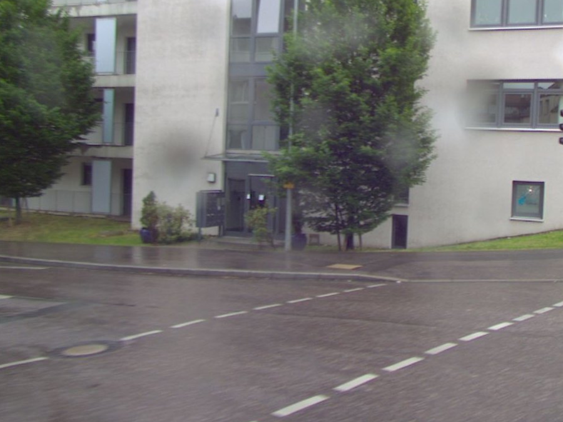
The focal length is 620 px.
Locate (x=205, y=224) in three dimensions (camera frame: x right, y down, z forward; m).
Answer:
(-2.41, 0.42, 20.46)

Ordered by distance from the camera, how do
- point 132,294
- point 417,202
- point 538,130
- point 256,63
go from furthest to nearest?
point 256,63 → point 417,202 → point 538,130 → point 132,294

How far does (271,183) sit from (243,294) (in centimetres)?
633

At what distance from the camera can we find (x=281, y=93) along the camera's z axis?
16.9 m

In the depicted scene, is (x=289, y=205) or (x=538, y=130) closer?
(x=289, y=205)

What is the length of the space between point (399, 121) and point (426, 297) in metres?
6.65

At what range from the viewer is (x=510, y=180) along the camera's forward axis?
58.7ft

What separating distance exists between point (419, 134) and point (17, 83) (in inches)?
553

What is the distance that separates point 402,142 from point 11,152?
46.8ft

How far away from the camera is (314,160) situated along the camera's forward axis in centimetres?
1500

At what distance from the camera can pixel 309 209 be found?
16941mm

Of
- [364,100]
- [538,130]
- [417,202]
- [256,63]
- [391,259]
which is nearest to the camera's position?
[391,259]

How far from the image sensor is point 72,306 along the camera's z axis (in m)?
9.52

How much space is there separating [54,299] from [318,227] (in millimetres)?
7824

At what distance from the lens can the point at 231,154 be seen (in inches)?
863

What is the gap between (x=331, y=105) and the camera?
14.6 meters

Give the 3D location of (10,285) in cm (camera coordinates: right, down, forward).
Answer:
(-502, 133, 1219)

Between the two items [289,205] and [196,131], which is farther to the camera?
[196,131]

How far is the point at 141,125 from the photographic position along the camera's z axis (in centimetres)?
2309

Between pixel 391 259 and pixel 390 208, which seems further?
pixel 390 208

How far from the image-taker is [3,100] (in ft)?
70.3

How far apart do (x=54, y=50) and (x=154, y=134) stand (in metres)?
4.64

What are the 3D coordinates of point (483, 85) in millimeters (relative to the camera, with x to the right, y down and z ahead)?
(7235, -4311, 21528)
